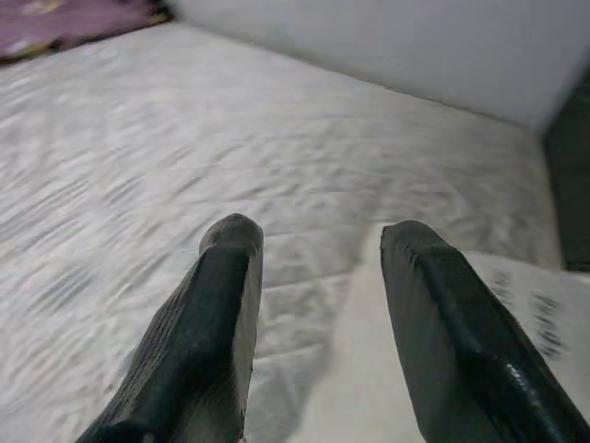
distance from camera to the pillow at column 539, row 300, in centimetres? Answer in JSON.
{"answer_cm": 36.3}
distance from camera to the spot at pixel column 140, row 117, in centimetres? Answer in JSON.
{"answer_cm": 80.8}
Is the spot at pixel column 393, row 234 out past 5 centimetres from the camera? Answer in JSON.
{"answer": true}
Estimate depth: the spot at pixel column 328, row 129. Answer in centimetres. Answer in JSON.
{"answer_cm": 87.7}
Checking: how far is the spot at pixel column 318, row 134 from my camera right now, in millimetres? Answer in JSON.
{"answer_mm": 857}
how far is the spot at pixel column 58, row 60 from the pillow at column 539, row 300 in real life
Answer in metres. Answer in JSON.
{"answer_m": 1.146}
